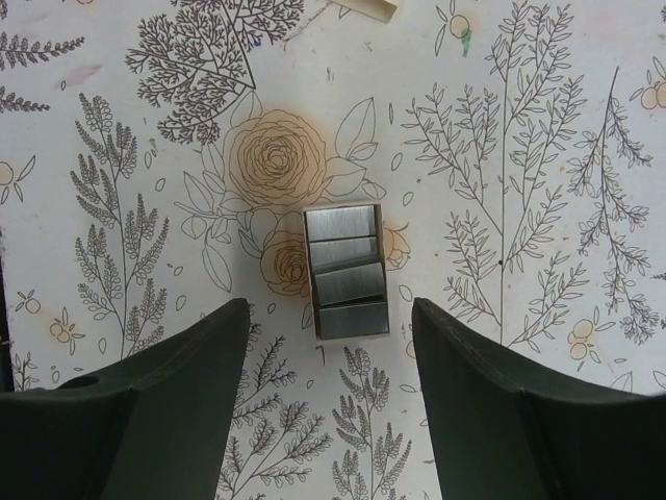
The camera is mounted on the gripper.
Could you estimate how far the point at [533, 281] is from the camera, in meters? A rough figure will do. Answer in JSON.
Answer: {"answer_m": 0.18}
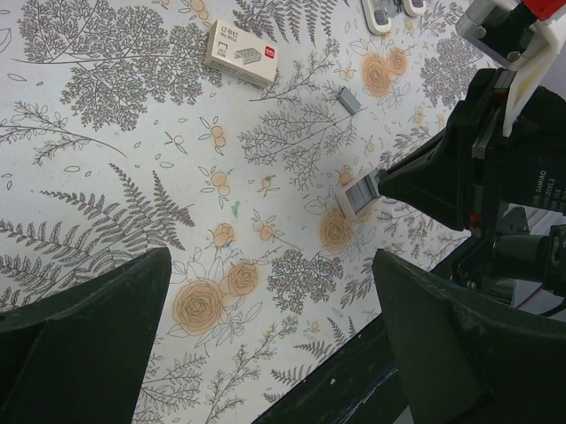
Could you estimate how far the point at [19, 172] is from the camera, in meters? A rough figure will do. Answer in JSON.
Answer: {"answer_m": 0.20}
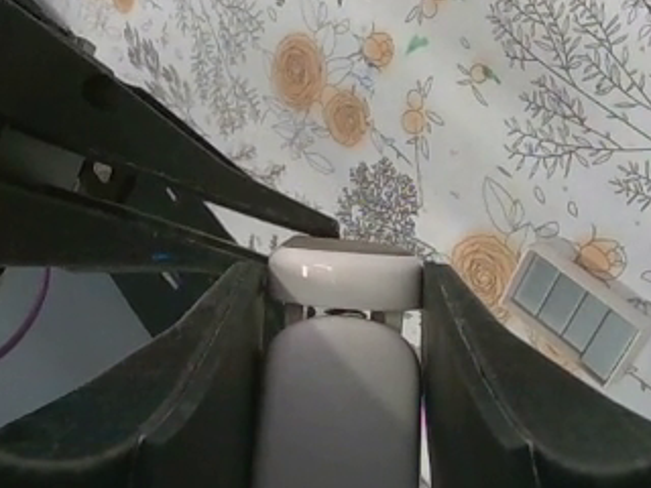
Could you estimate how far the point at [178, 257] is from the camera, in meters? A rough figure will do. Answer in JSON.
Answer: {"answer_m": 0.20}
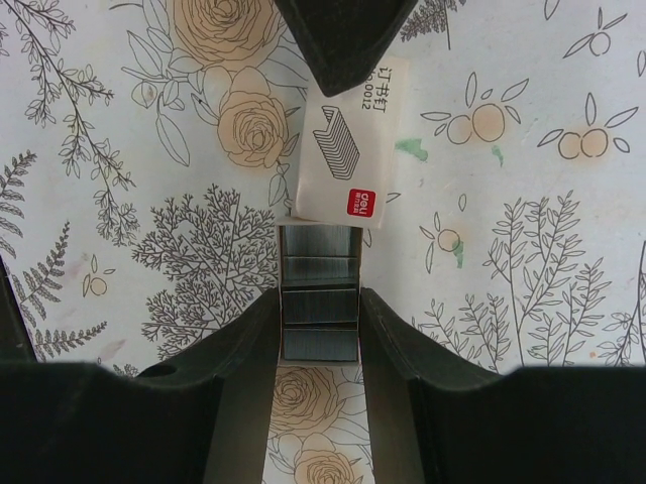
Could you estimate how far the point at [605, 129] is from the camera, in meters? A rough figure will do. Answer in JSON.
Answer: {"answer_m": 0.13}
